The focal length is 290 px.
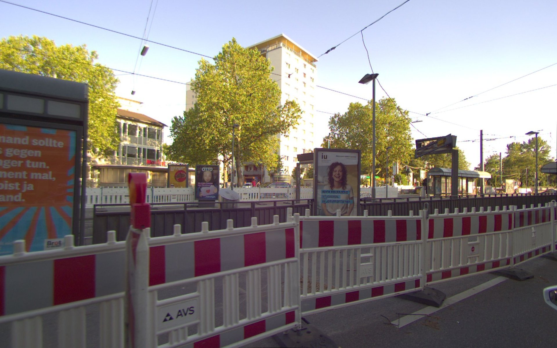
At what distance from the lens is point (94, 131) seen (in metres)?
35.7

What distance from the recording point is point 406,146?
2041 inches

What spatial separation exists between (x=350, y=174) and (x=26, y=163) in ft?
22.0

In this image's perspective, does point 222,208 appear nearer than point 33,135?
No

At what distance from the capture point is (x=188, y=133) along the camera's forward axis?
44502 mm

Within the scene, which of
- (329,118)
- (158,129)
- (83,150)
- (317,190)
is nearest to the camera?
(83,150)

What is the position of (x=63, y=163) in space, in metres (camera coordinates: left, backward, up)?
(3.19, -4.20, 0.18)

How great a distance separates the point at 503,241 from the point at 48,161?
278 inches

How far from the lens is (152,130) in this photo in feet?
184

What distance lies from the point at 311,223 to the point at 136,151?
49.5 meters

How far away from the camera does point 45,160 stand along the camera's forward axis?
4.06m

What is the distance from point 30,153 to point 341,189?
6534mm

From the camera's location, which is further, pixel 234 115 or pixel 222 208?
pixel 234 115

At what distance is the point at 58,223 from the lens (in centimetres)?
413

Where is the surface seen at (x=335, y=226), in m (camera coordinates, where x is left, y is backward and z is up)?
(-1.51, -7.89, -1.33)

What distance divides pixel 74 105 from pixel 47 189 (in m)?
1.23

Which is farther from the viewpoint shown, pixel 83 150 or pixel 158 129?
pixel 158 129

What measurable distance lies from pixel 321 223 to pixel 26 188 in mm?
6096

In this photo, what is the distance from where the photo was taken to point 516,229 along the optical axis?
498 centimetres

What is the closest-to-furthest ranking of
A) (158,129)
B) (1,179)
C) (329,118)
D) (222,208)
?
(1,179), (222,208), (158,129), (329,118)

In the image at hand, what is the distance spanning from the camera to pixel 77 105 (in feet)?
14.2

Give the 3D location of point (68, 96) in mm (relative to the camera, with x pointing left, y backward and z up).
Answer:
(3175, -4264, 1143)

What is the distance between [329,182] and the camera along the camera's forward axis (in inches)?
308
